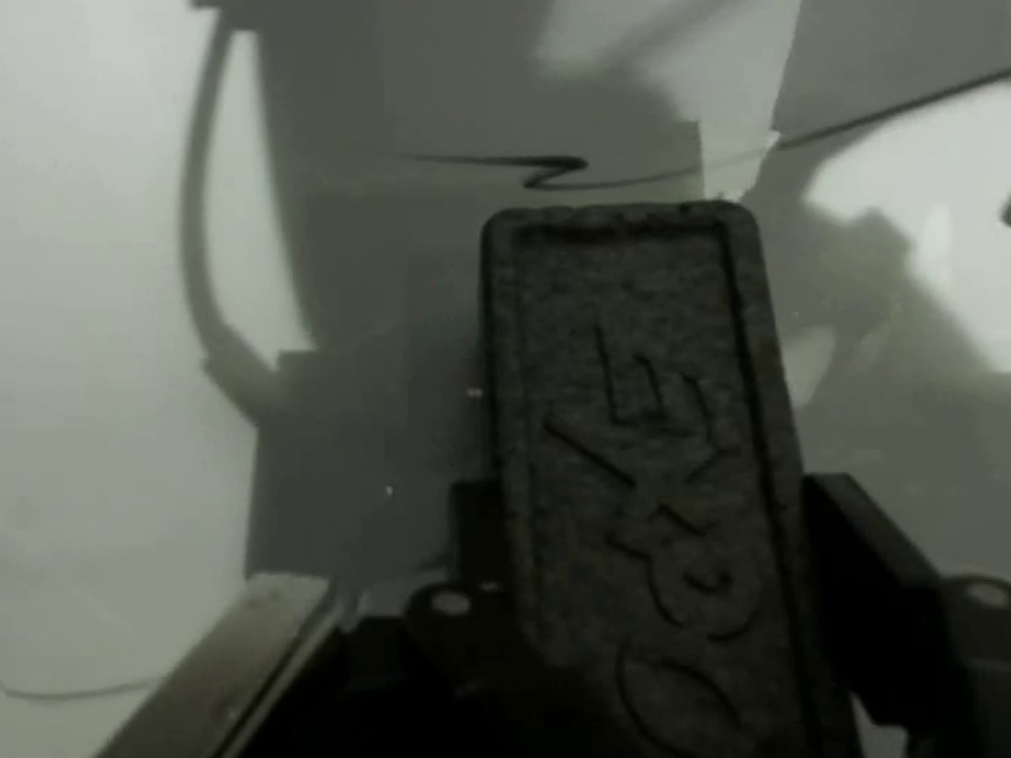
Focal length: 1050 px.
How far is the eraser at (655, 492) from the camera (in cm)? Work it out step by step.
True span ≈ 4.4 cm
Endpoints: (504, 523), (800, 464)
Span in the image = sqrt((800 - 504)^2 + (523 - 464)^2) = 302 px
Distance = focal length * true span / span in the image = 1050 * 4.4 / 302 = 15.3 cm
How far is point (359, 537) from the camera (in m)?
0.182
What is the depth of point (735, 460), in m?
0.155
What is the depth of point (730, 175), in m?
0.204
